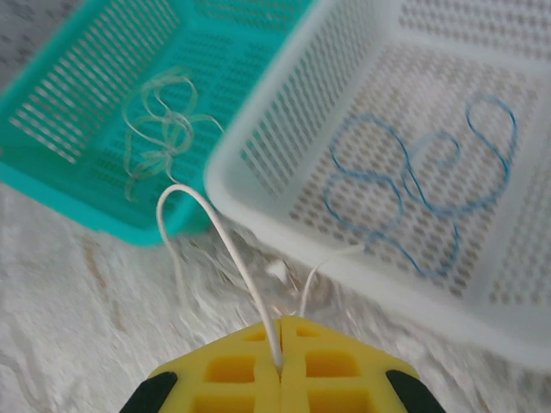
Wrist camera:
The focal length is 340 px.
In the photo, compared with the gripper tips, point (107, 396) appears lower.
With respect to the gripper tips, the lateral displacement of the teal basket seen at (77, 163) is 9.6 inches left.
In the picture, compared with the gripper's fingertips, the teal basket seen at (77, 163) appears higher.
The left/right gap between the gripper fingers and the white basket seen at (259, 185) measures 0.6 inches left.
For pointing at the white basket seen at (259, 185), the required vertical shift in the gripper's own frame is down.
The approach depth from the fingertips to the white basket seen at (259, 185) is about 8.3 inches.
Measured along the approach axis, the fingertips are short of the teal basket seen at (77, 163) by 12.8 inches.
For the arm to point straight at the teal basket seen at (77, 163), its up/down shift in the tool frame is 2.2 inches down.
